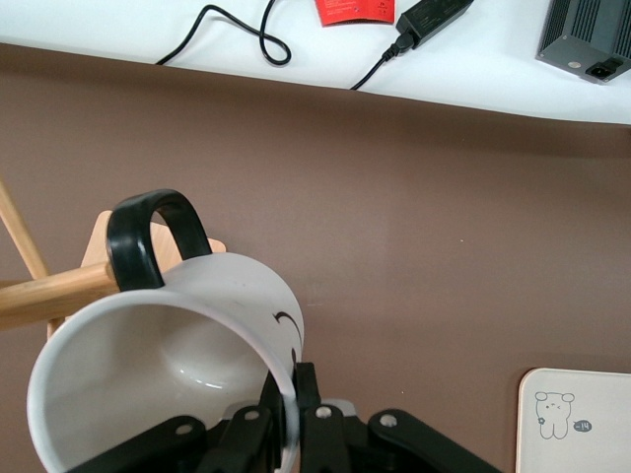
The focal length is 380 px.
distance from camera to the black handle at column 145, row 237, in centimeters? About 12.3 centimeters
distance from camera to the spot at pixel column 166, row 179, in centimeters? About 48.7 centimeters
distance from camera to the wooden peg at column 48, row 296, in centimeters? About 16.5 centimeters
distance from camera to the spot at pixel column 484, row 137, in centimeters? About 54.9 centimeters
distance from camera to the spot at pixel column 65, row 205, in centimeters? About 46.9 centimeters
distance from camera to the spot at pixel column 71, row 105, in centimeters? About 47.9 centimeters
